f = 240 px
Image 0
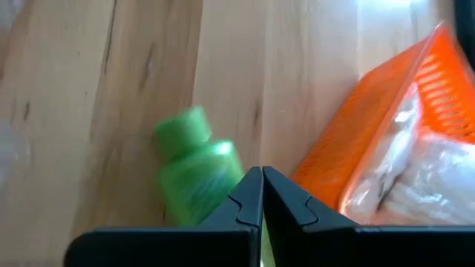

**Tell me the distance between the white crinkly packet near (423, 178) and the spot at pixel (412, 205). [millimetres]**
20 millimeters.

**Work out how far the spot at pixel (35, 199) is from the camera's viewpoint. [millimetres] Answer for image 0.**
92 millimeters.

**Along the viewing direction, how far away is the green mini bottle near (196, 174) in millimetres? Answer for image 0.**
104 millimeters.

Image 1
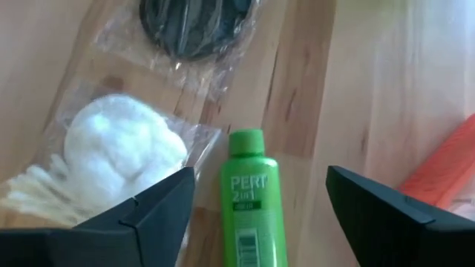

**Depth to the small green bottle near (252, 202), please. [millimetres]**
137 millimeters.

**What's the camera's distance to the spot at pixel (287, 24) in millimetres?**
197 millimeters.

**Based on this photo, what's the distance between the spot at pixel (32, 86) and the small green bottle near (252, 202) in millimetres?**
159 millimeters.

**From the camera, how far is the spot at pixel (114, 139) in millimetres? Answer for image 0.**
107 millimeters.

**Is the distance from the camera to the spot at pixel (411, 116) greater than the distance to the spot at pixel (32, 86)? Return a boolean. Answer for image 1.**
True

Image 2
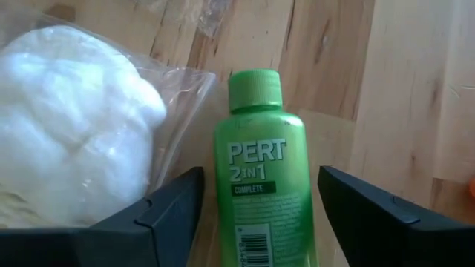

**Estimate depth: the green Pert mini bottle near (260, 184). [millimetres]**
84 millimeters.

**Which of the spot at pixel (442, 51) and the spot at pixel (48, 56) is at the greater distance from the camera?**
The spot at pixel (442, 51).

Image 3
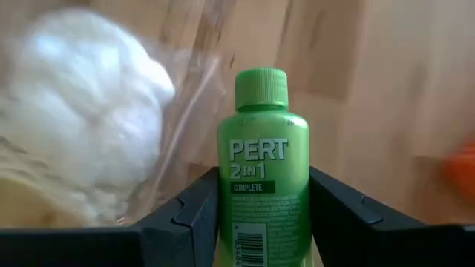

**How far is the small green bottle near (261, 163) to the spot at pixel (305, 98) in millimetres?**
59 millimeters.

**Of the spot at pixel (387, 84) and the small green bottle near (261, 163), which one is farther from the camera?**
The spot at pixel (387, 84).

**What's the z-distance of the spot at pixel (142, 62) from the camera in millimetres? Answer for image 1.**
170 millimeters.

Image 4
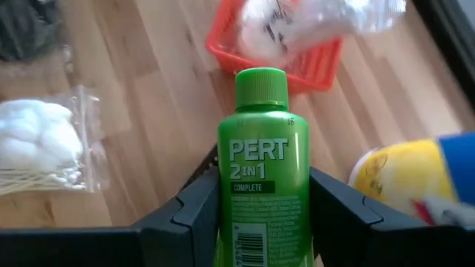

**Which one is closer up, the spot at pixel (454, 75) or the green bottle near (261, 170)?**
The green bottle near (261, 170).

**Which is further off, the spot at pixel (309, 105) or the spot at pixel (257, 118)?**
The spot at pixel (309, 105).

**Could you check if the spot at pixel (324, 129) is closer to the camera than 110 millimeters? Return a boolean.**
False

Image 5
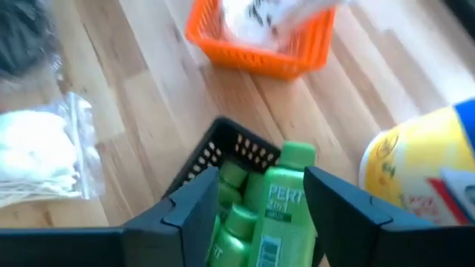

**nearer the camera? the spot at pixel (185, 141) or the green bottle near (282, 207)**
The green bottle near (282, 207).

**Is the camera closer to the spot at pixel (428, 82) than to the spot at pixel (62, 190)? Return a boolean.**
False

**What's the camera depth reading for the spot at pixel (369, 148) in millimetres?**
216 millimeters.

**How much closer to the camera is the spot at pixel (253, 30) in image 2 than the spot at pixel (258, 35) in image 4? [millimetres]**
105 millimeters.

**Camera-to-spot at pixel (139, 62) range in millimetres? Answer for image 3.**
108 millimeters.

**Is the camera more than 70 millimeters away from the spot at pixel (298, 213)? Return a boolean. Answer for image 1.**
True

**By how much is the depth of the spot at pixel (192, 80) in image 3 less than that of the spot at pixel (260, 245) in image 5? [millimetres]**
25 millimeters.

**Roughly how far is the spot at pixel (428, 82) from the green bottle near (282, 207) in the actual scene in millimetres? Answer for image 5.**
214 millimeters.

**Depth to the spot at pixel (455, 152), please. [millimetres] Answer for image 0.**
150 millimeters.

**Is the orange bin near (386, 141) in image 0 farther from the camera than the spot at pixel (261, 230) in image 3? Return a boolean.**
True

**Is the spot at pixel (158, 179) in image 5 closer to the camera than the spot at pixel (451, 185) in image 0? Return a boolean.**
False

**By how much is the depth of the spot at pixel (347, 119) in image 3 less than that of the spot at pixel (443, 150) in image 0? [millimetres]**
27 millimeters.

